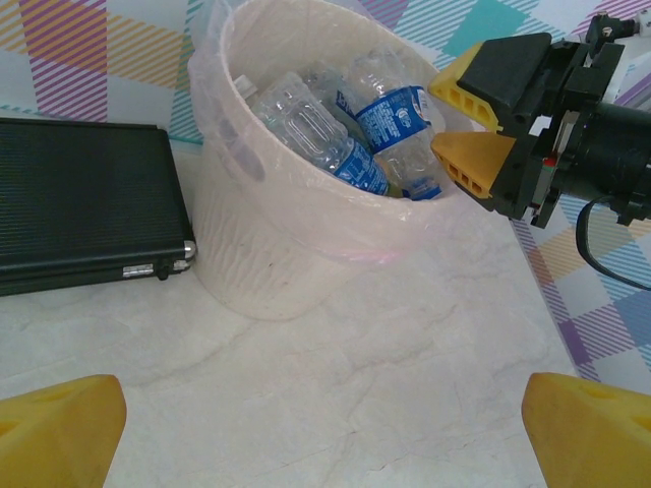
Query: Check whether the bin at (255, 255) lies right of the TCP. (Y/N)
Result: N
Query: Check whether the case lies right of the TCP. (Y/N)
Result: N
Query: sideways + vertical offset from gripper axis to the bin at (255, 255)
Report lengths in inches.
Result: left 2.5; down 4.3
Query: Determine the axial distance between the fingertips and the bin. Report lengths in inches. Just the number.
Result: 11.1
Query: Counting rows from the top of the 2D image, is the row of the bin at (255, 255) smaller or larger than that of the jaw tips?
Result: smaller
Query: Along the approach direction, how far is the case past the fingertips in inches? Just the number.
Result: 13.8
